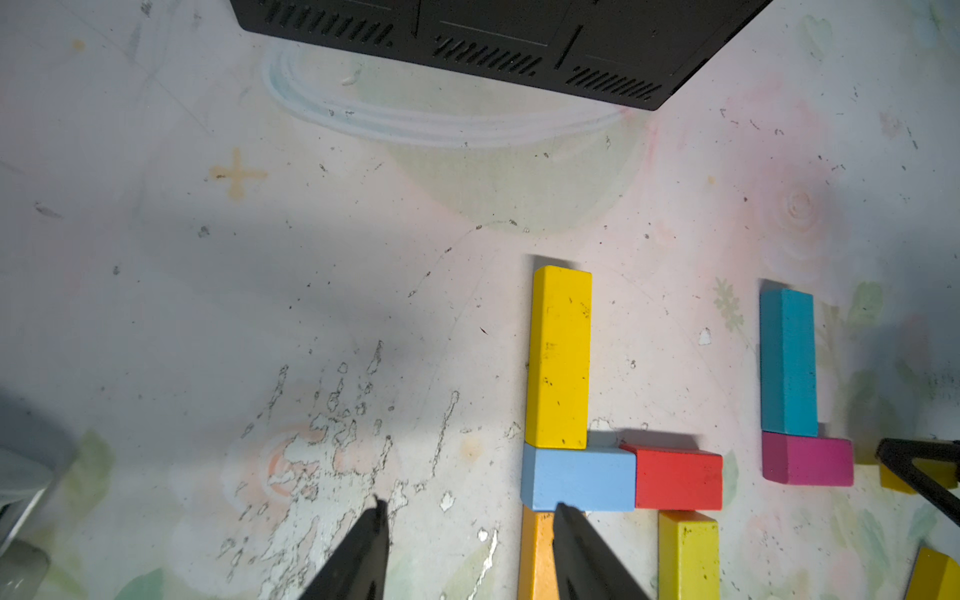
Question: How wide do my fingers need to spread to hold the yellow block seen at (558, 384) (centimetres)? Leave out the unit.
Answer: 3.3

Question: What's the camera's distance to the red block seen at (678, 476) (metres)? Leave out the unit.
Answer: 0.189

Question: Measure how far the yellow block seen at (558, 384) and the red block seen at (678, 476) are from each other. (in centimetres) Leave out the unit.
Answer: 8.8

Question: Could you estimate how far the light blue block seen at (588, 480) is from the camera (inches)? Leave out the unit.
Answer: 6.9

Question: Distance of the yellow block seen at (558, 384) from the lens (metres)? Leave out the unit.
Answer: 0.177

